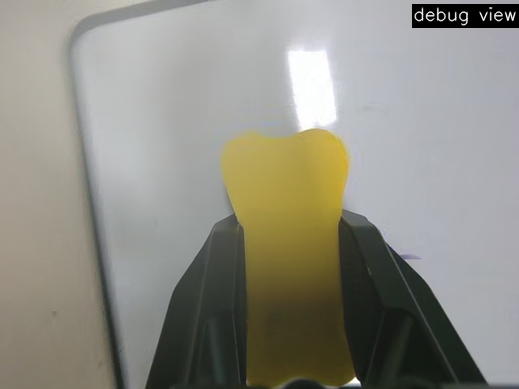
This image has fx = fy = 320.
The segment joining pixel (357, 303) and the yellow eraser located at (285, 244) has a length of 0.02 metres.
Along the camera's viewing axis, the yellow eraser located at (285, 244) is 0.08 metres out.
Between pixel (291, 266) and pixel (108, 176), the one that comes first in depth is pixel (291, 266).
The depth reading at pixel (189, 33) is 0.11 metres.
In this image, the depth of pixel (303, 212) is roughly 0.08 metres.
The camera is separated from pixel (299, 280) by 0.08 metres.
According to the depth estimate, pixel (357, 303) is 0.07 metres from the camera.
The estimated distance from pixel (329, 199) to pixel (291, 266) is 0.02 metres.
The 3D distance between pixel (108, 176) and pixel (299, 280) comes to 0.07 metres.
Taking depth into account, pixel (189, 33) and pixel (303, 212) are 0.07 metres apart.
